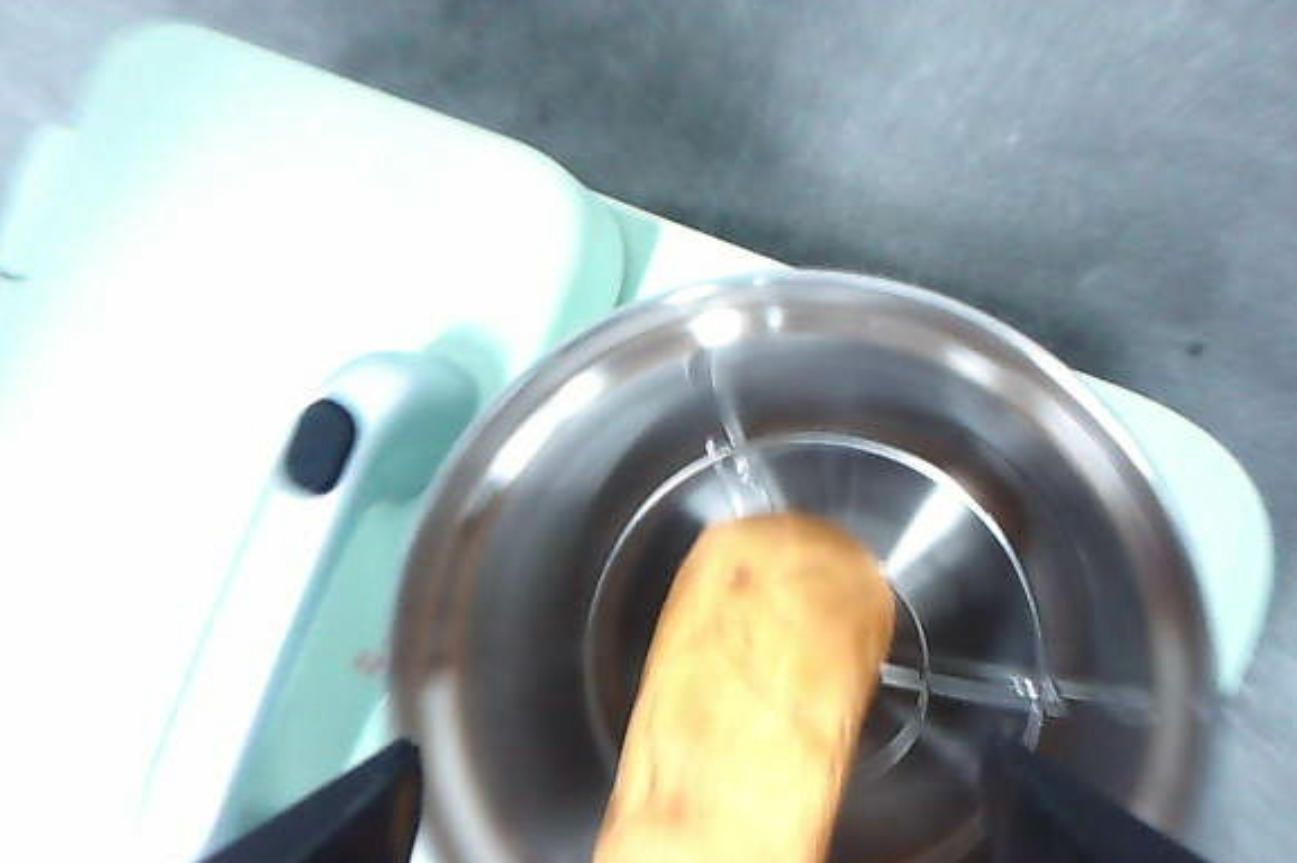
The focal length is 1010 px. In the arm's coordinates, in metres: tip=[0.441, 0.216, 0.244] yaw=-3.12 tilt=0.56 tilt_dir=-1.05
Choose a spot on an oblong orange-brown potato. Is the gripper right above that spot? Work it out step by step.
Oblong orange-brown potato: at (742, 729)
Going straight down, the gripper lands at: (807, 729)
Gap right in the image ≈ -0.012 m
Gap up in the image ≈ 0.000 m
Image right, in the arm's axes = (cos(yaw), sin(yaw)) = (cos(-3.12), sin(-3.12)) = (-1.000, -0.022)
Image up, in the arm's axes = (-sin(yaw), cos(yaw)) = (0.022, -1.000)
Move = gap right × image right + gap up × image up = -0.012 × (-1.000, -0.022) + 0.000 × (0.022, -1.000) = (0.012, 0.000) m
New position = tip + move = (0.441, 0.216) + (0.012, 0.000) = (0.453, 0.216) m
Distance to move = √(0.012² + 0.000²) = 0.012 m
Lined up (within 0.02 m)? 0.012 < 0.02, so yes
